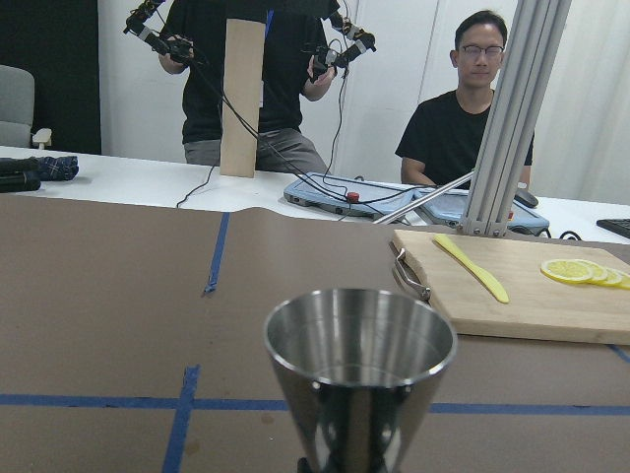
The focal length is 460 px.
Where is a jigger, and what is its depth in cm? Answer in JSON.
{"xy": [360, 367], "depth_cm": 17.8}
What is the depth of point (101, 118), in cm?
233.8
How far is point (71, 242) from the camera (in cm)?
52.5
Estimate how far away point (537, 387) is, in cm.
38.0
